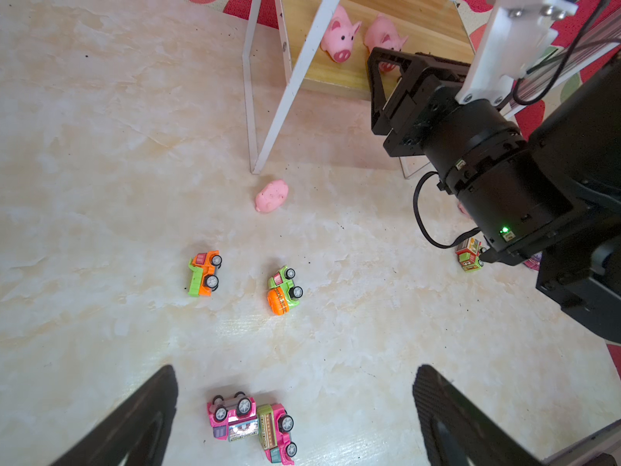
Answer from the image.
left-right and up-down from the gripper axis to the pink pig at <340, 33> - right: 4 centimetres and up: 13 centimetres
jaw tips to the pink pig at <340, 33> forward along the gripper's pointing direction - 22 centimetres
